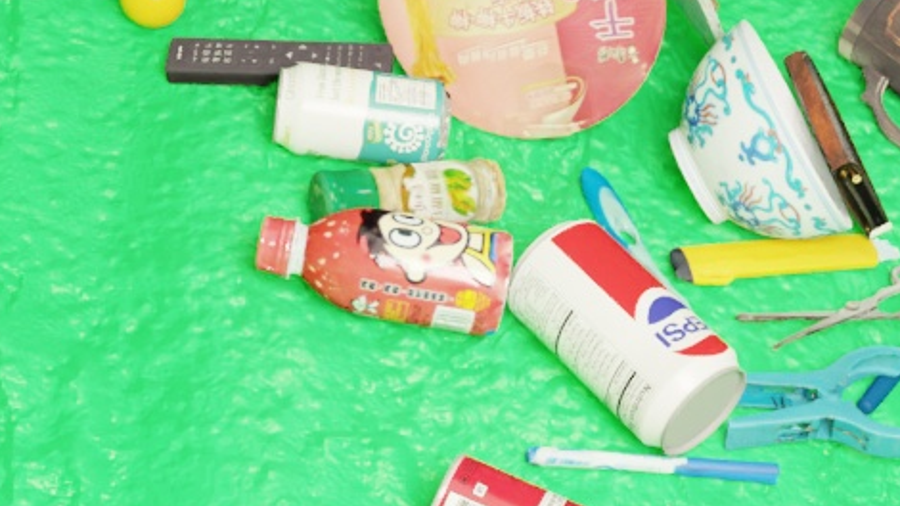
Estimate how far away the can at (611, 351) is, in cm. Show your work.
Edges: (532, 242), (720, 427)
Actual size across the line of sight ~ 14.6 cm
Size in pixels = sqrt((720 - 532)**2 + (427 - 242)**2) = 264 px
Focal length ~ 1760 px
Distance from the camera = focal length * actual size / size in pixels = 1760 * 14.6 / 264 = 97.3 cm
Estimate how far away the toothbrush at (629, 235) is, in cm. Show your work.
Edges: (591, 167), (667, 289)
Actual size across the line of sight ~ 8.7 cm
Size in pixels = sqrt((667 - 591)**2 + (289 - 167)**2) = 144 px
Distance from the camera = focal length * actual size / size in pixels = 1760 * 8.7 / 144 = 106.3 cm
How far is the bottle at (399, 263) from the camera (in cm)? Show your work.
Edges: (259, 242), (509, 287)
Actual size across the line of sight ~ 14.1 cm
Size in pixels = sqrt((509 - 259)**2 + (287 - 242)**2) = 254 px
Distance from the camera = focal length * actual size / size in pixels = 1760 * 14.1 / 254 = 97.7 cm
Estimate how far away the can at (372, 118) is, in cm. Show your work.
Edges: (276, 105), (448, 127)
Actual size across the line of sight ~ 10.4 cm
Size in pixels = sqrt((448 - 276)**2 + (127 - 105)**2) = 173 px
Distance from the camera = focal length * actual size / size in pixels = 1760 * 10.4 / 173 = 105.8 cm
